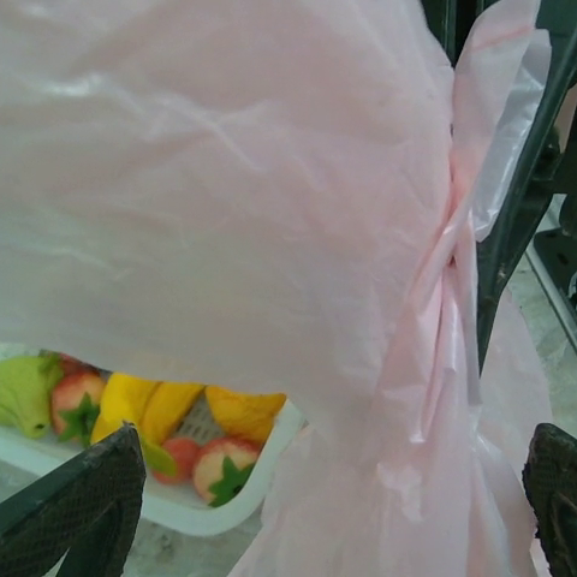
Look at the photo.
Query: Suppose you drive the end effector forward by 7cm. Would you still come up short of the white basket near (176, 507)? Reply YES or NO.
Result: YES
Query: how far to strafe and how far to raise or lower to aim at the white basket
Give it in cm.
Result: 9.1cm left and 16.7cm down
